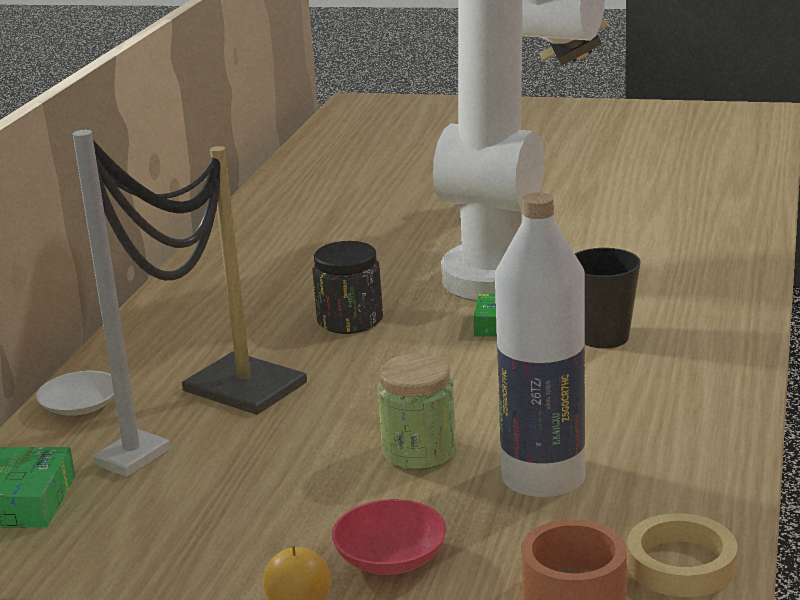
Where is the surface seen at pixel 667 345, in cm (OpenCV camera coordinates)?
(32.7, 5.6, 179.3)

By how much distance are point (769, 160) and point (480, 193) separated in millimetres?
686

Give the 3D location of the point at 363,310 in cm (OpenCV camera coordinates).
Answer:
(-4.6, 1.3, 185.8)

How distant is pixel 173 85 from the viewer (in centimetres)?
221.6

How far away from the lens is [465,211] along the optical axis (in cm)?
192.9

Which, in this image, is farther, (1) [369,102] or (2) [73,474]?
(1) [369,102]

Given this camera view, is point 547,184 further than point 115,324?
Yes

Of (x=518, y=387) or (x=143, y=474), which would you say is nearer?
(x=518, y=387)

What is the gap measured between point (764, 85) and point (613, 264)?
1568 mm

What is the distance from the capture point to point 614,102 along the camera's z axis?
268.4 cm

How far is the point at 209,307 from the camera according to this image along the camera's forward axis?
1.971 m

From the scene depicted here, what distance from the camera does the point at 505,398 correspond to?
4.852 ft

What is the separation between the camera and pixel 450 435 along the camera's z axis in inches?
61.43

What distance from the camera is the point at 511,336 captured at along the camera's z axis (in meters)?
1.439

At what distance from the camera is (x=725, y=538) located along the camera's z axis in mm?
1376

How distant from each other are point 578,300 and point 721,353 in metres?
0.404

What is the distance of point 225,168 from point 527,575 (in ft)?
1.942
